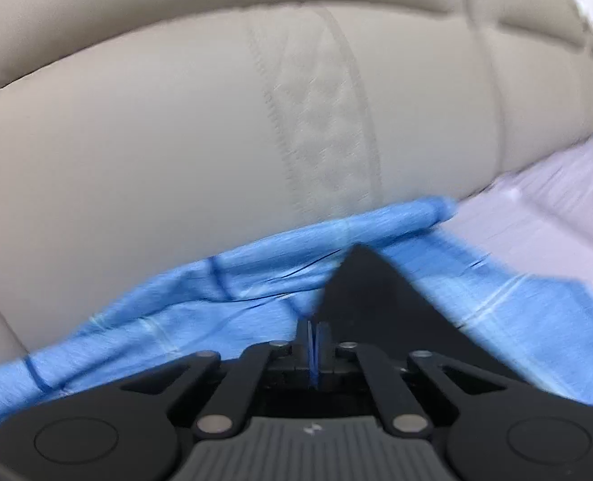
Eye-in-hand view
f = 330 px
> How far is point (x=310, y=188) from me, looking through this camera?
I'd estimate 288 millimetres.
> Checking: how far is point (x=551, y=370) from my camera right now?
About 163 millimetres from the camera.
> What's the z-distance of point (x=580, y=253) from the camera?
It's 304 millimetres away.
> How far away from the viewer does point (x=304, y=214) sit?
Depth: 289 millimetres.
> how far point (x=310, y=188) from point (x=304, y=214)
My estimate is 23 millimetres.
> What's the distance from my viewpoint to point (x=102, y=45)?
Estimated at 220 millimetres.
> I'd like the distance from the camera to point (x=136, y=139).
233 millimetres from the camera.
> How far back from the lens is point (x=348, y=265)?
The depth is 276 millimetres.
